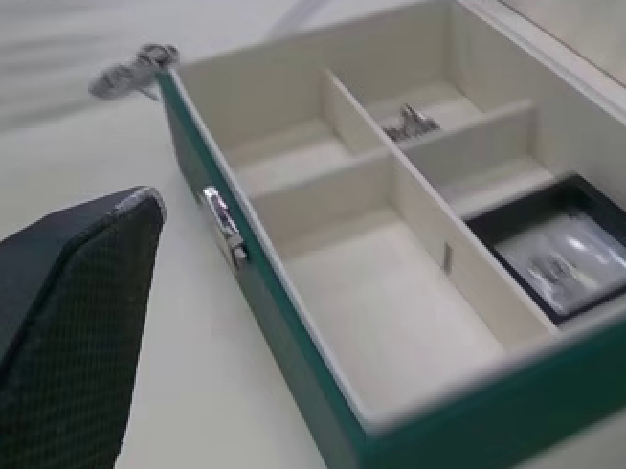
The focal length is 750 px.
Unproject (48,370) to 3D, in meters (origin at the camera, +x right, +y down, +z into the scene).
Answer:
(-0.023, 0.012, 0.070)

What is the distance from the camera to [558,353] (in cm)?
23.2

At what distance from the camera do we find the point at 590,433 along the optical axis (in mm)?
273

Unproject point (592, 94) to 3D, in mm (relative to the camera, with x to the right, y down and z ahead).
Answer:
(125, -62, 322)

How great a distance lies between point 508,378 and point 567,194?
0.135 meters

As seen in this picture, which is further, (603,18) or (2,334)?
(603,18)

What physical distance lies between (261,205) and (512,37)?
0.498 ft

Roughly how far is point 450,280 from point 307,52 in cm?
14.3

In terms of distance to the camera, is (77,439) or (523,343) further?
(523,343)

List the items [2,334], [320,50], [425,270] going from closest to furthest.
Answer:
1. [2,334]
2. [425,270]
3. [320,50]

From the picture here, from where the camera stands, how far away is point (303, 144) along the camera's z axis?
39.4cm

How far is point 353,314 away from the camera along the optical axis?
31.8 cm

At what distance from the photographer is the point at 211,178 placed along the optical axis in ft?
1.003

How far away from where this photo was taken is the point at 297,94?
0.393 metres

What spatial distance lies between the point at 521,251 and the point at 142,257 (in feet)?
0.841

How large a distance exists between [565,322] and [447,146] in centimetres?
10.3

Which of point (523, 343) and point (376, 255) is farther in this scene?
point (376, 255)

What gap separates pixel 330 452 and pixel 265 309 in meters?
0.058

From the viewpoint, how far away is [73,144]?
1.382 ft

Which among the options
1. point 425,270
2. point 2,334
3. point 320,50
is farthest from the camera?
point 320,50

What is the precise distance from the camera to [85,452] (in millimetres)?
79

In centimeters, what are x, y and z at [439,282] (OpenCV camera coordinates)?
(5.4, 2.0, 32.3)

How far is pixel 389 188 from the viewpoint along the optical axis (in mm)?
349
